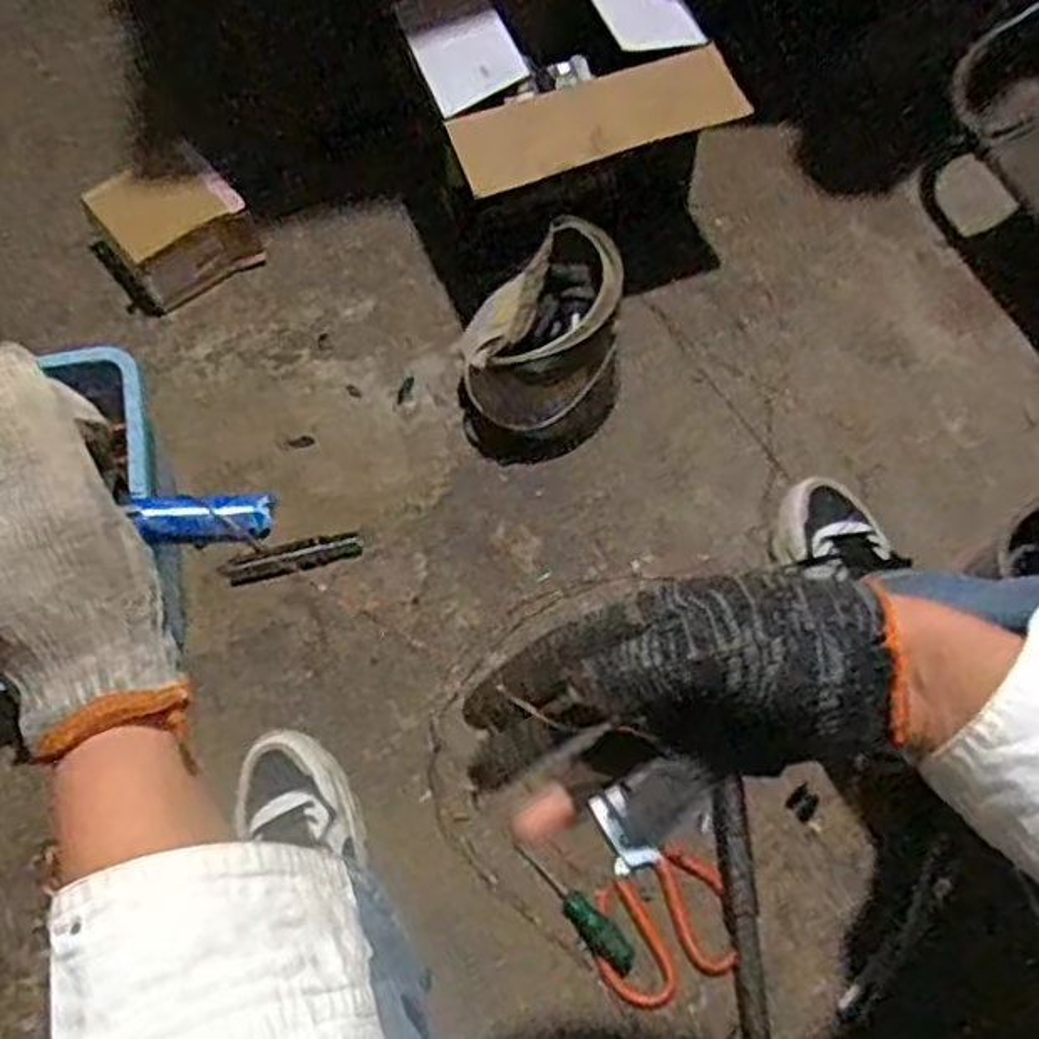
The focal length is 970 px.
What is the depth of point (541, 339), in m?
0.838
